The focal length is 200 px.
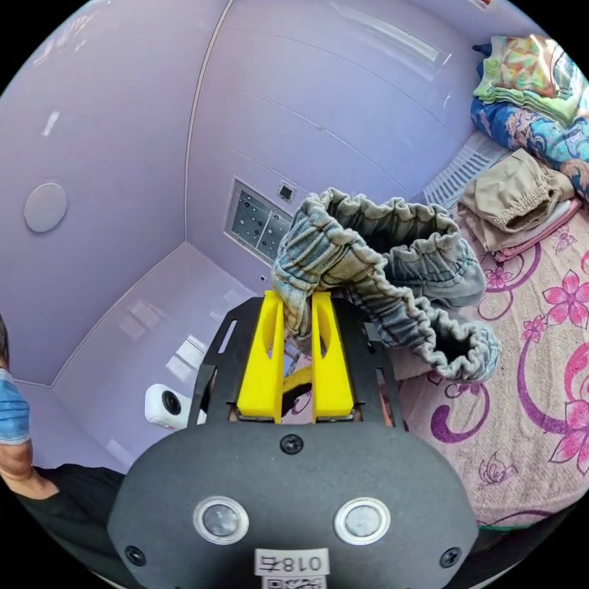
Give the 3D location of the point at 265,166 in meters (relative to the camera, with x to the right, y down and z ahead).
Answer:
(-0.284, -1.220, 1.651)

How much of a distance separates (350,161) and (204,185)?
1814mm

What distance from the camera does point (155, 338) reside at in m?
2.415

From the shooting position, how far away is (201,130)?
1.573 metres

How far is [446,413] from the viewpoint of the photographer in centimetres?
29.7

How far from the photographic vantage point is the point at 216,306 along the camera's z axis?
2.970 m

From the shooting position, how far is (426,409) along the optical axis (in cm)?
34.6

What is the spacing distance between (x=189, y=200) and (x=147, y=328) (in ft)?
6.348

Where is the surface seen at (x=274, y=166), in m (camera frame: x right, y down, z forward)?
(-0.192, -1.191, 1.618)

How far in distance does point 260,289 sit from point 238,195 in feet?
4.881

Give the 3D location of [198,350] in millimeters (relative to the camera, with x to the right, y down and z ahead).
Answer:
(-1386, 800, 2616)

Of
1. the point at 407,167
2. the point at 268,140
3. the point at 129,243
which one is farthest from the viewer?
the point at 129,243

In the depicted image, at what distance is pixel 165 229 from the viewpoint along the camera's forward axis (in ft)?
8.261

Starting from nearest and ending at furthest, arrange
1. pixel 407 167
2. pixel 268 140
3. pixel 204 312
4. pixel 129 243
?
pixel 407 167 < pixel 268 140 < pixel 129 243 < pixel 204 312

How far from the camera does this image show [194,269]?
10.000 ft

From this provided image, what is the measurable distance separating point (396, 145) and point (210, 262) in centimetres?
308.7

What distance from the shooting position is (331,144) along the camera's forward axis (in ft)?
4.171

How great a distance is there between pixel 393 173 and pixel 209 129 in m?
1.858

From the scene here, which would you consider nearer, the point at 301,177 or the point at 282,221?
the point at 301,177

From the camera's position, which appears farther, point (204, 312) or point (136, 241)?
point (204, 312)

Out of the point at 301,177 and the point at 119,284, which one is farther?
the point at 119,284

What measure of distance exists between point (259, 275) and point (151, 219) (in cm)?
174.6

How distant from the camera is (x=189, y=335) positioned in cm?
264.4
